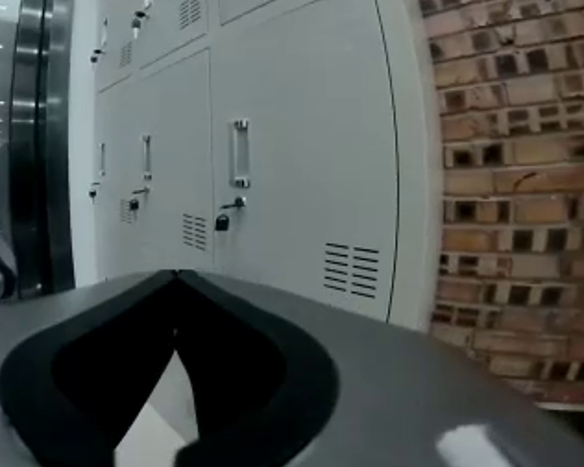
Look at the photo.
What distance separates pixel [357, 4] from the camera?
Estimated at 28.4 cm.

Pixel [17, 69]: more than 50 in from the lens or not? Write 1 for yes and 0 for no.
0

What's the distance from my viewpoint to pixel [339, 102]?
Close to 33.3 cm.

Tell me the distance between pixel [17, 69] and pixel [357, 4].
approx 103.5 cm

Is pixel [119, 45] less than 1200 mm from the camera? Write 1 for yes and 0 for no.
1

